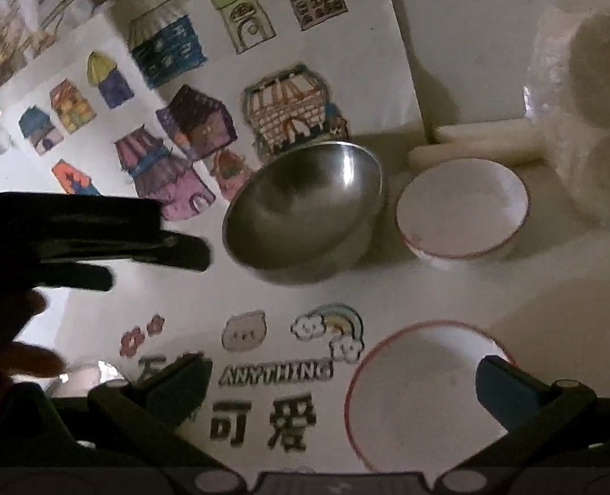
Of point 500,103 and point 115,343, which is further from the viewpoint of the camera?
point 115,343

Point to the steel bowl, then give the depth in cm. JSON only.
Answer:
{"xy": [305, 215], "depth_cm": 32.5}

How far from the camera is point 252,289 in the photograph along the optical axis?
13.52 inches

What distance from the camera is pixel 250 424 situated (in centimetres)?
26.5

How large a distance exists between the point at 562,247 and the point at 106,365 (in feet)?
1.175

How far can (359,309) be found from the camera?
28.7 centimetres

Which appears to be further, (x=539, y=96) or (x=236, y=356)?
(x=236, y=356)

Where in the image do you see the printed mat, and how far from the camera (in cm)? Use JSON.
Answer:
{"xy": [274, 374], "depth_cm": 28.2}

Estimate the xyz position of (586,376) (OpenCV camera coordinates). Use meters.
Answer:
(0.155, 0.072, 0.188)

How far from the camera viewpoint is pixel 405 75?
0.294 meters

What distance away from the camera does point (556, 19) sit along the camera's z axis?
0.180 m

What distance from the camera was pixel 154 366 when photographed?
0.336 meters

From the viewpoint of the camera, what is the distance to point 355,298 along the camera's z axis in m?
0.295

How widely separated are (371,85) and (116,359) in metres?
0.331

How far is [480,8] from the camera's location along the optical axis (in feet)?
0.802

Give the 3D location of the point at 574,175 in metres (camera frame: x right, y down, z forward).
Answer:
(0.168, -0.047, 0.223)

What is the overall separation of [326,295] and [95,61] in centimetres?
27.2

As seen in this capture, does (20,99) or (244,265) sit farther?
(20,99)

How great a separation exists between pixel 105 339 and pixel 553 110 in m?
0.432
